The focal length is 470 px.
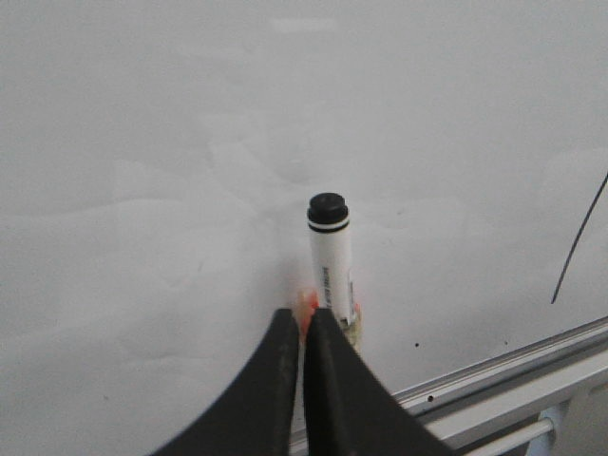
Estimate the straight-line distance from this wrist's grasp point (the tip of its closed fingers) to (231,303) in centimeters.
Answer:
8.6

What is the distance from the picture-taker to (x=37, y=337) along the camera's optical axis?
17.3 cm

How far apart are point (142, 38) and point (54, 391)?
140mm

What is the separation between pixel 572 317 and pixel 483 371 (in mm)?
74

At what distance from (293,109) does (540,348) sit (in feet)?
0.810

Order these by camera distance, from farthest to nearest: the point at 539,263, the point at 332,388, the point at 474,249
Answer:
the point at 539,263 → the point at 474,249 → the point at 332,388

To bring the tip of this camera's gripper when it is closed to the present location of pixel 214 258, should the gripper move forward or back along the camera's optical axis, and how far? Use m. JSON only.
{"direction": "forward", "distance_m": 0.068}

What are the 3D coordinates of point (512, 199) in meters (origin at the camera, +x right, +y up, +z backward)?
(0.105, 0.005, -0.237)

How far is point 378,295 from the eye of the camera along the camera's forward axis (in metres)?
0.232

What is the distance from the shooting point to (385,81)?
180 millimetres

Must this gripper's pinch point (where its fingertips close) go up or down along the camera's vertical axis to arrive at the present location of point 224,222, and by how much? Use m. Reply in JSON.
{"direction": "up", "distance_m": 0.028}

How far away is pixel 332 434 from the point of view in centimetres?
6.5

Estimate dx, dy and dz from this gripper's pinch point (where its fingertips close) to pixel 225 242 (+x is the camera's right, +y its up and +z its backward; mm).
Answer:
(-31, 20, -67)

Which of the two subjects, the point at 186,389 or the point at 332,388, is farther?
the point at 186,389

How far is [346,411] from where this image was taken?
72 mm

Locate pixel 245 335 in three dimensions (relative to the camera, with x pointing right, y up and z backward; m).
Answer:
(-0.026, -0.056, -0.208)

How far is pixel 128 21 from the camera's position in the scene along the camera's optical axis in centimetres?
14.0

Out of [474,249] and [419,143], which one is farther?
[474,249]

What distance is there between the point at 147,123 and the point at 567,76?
0.184m

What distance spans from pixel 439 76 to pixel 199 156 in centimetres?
10.0

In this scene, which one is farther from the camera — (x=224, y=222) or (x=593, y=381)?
(x=593, y=381)

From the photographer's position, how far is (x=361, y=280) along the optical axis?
0.729 ft

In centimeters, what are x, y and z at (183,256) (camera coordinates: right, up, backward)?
(-4.6, -1.8, -17.9)

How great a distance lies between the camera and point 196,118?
6.25 inches

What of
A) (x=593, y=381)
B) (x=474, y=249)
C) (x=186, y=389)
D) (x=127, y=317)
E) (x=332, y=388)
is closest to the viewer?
(x=332, y=388)

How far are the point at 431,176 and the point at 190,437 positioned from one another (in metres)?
0.169

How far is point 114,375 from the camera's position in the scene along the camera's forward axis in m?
0.194
